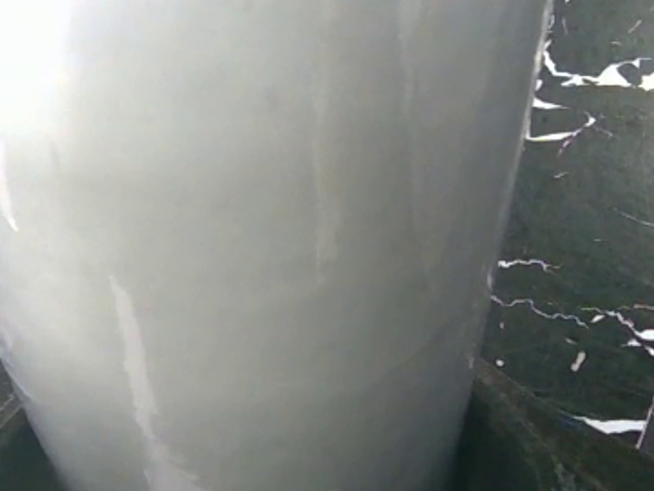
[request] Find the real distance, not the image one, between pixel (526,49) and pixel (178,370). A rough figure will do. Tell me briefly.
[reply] Somewhere around 0.04 meters.
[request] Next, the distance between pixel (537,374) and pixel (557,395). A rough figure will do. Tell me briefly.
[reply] Looks like 0.01 meters.
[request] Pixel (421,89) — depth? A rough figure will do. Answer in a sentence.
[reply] It's roughly 0.06 meters from the lens.
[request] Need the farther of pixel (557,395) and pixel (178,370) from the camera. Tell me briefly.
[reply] Probably pixel (557,395).
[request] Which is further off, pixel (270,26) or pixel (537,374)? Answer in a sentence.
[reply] Pixel (537,374) sits farther back.
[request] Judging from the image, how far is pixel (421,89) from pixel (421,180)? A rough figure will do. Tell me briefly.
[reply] Estimated: 0.01 meters.
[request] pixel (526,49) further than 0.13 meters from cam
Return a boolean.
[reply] False
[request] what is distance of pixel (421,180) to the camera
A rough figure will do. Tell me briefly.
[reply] Looks like 0.07 meters.
